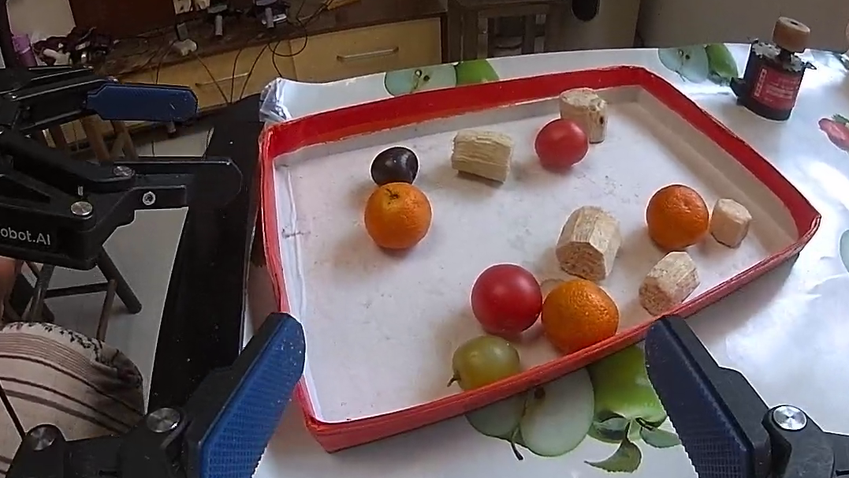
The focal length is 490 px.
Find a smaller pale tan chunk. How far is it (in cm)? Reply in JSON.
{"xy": [588, 242], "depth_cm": 23.1}
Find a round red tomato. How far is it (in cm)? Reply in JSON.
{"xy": [505, 296], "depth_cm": 20.7}
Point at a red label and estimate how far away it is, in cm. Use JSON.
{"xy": [776, 89], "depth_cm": 37.2}
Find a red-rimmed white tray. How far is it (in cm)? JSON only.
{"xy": [382, 320], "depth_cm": 22.3}
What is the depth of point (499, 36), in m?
2.218
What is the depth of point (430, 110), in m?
0.333
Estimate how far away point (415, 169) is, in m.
0.287
